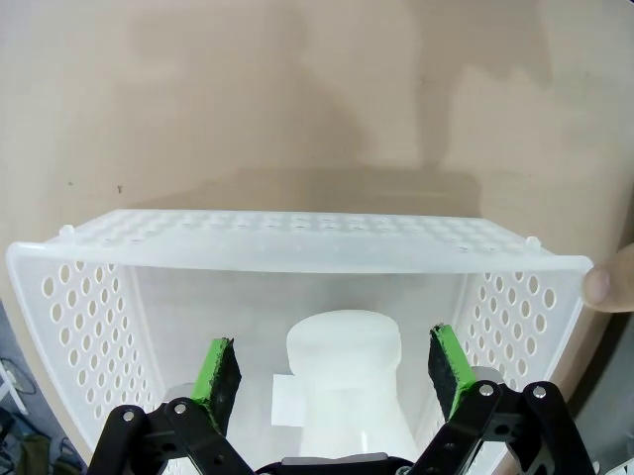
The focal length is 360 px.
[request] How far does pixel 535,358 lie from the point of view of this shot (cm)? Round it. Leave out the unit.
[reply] 12
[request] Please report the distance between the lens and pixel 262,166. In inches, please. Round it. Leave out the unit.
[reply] 6
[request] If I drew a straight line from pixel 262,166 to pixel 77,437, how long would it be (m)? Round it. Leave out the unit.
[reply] 0.30
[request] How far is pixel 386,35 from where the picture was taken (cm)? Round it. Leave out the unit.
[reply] 14
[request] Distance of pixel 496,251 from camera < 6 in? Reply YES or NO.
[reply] YES
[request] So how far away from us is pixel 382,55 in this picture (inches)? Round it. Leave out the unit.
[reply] 6
